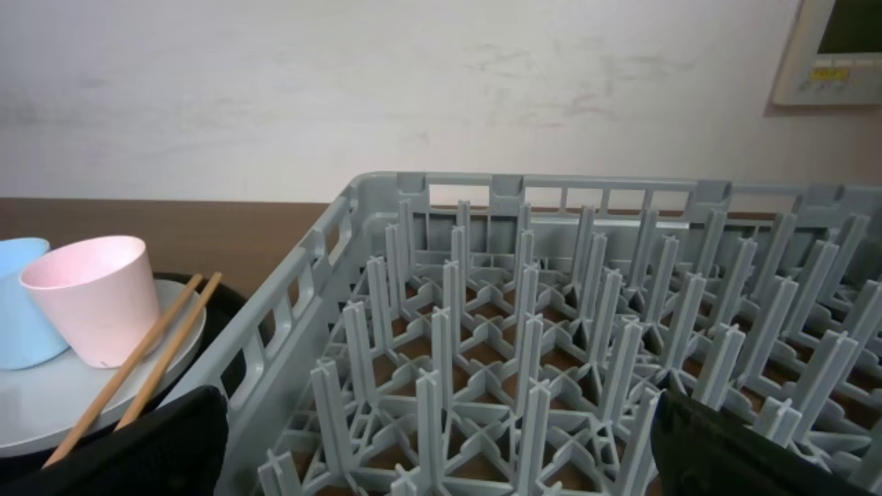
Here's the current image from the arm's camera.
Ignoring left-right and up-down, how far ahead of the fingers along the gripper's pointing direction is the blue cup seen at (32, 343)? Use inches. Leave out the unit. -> 8.1
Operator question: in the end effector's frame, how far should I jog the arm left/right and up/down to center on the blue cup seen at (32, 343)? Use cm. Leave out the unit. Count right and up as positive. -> [-31.3, -13.8]
